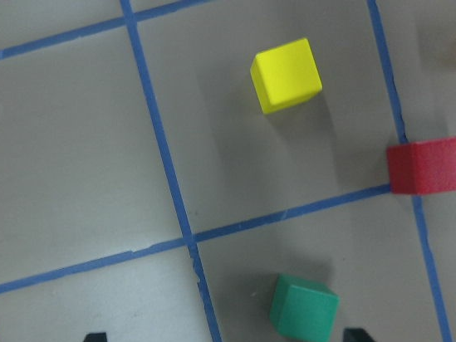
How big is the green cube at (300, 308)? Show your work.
True span ≈ 6.0 cm
Endpoints: (273, 302), (335, 317)
Span in pixels = √((335 − 273)² + (317 − 302)²) = 64 px
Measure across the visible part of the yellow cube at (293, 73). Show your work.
True span ≈ 5.9 cm
Endpoints: (254, 86), (316, 66)
Span in pixels = √((316 − 254)² + (86 − 66)²) = 65 px
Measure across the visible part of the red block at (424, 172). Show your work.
True span ≈ 4.8 cm
Endpoints: (420, 142), (427, 193)
Span in pixels = √((427 − 420)² + (193 − 142)²) = 51 px
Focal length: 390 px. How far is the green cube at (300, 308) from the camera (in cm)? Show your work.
Depth = focal length × true span / span in pixels = 390 × 6.0 / 64 = 36.6 cm
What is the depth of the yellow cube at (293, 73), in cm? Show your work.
Depth = focal length × true span / span in pixels = 390 × 5.9 / 65 = 35.4 cm
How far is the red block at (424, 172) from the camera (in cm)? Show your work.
Depth = focal length × true span / span in pixels = 390 × 4.8 / 51 = 36.7 cm
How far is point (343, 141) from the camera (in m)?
0.398
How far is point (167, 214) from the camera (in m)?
0.409
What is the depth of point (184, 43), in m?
0.389
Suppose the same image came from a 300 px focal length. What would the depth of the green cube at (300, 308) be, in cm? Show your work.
Depth = focal length × true span / span in pixels = 300 × 6.0 / 64 = 28.1 cm
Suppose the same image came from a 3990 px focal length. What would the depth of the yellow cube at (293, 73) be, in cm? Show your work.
Depth = focal length × true span / span in pixels = 3990 × 5.9 / 65 = 362.2 cm
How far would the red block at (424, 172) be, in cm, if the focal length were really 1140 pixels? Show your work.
Depth = focal length × true span / span in pixels = 1140 × 4.8 / 51 = 107.3 cm
